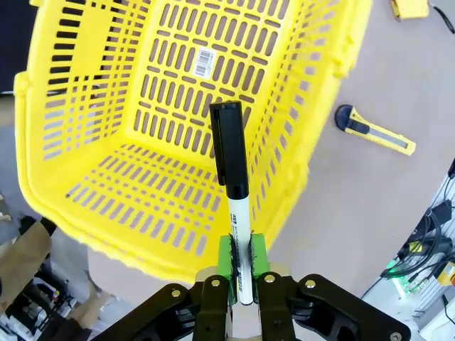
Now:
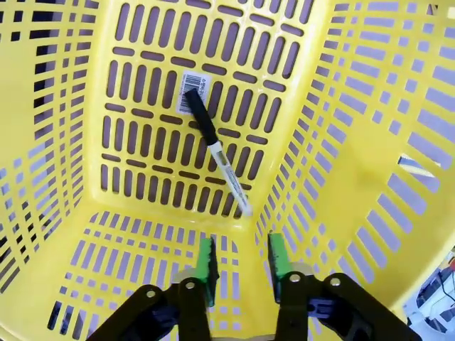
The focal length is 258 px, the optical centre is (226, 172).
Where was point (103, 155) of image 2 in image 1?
[140, 102]
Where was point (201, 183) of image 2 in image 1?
[205, 129]
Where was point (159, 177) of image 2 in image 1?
[176, 122]
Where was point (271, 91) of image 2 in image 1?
[257, 64]
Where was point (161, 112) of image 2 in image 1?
[182, 74]
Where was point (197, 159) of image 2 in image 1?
[204, 110]
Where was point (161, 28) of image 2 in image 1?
[188, 20]
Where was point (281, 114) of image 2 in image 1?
[264, 81]
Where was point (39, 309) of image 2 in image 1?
[65, 182]
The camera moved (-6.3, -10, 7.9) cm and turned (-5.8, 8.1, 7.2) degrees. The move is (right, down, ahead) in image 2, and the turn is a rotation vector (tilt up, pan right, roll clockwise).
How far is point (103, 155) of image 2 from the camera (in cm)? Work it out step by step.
In image 1: (140, 102)
Lens distortion: too large to triangulate
Estimated depth ≈ 24.7 cm
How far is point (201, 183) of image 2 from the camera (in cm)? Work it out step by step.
In image 1: (205, 129)
Lens distortion: small
Without the rotation = (205, 129) rotated by (5.8, -8.1, -7.2) degrees = (160, 106)
Disparity in y = 106 - 183 = -77 px
Pixels from centre = 106 - 172 = -66 px
Depth = (focal length * move down - pixels from centre * move ahead) / disparity = (258 * (-10) - (-66) * 7.9) / (-77) = (-2580 - (-521.4)) / (-77) = -2058.6 / (-77) = 26.7 cm
